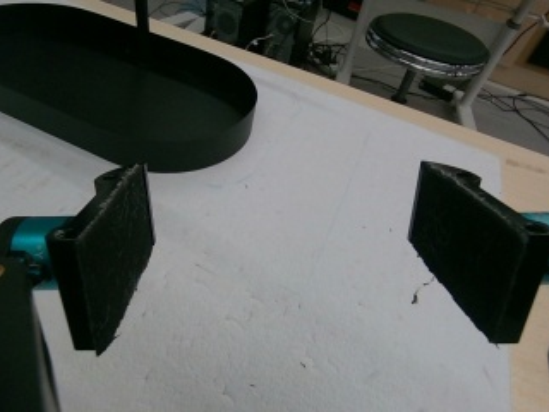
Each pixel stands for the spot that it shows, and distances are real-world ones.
Query: what is distance between pixel column 506, row 378 and pixel column 482, row 217
Reply in plain English.
Result: 17.5 cm or so.
Query: Compute the depth of pixel column 503, row 313 in camera coordinates. Reply in plain English.
Result: 8.4 cm, roughly.
Query: What depth would a depth sensor at the camera report for pixel column 409, row 170? Reply in plain English.
Result: About 34.0 cm from the camera.
Query: Estimate the true distance between pixel column 287, row 162 and pixel column 498, row 43. Reply in plain English.
Result: My estimate is 174.0 cm.
Query: What's nearer the camera in this picture, pixel column 498, row 43 or pixel column 482, row 217? Reply in plain English.
Result: It looks like pixel column 482, row 217 is nearer.
Query: How far does pixel column 506, row 378 lie from the point of view of this shot? Reply in plain English.
Result: Estimated at 21.3 cm.
